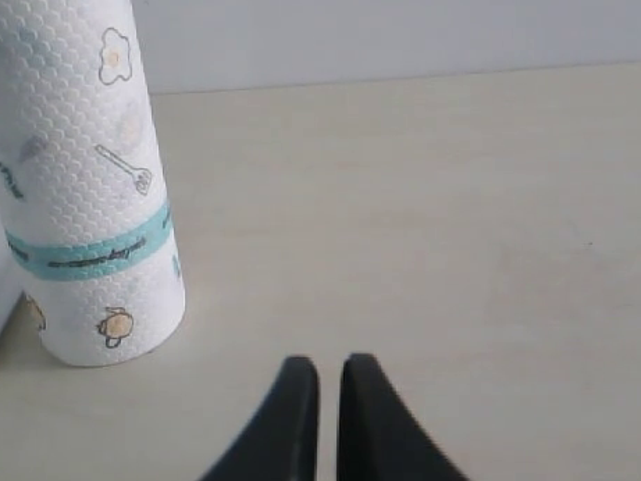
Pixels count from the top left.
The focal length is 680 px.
[request] How far does the paper towel roll at pixel <67, 153> lie from the point of view of this shot, in cm?
[reply] Depth: 30.7cm.
[request] Is the spot at pixel <358, 164> at less than 100cm from the camera?
[reply] Yes.
[request] How far away from the viewer does the spot at pixel <228, 353> sit, in cm?
[reply] Depth: 37.9cm.
[request] What distance is the spot at pixel <376, 225> from the camera at, in cm?
[reply] Around 46.9cm.
[request] I'd like the distance from the camera to the spot at pixel <41, 113>. (in cm)
[reply] Around 29.5cm.
[request] I'm checking: the spot at pixel <21, 22> further than 16cm from the camera?
[reply] Yes.
[request] From where the camera sits, does the spot at pixel <498, 385> lie nearer than the spot at pixel <89, 20>?
[reply] No.
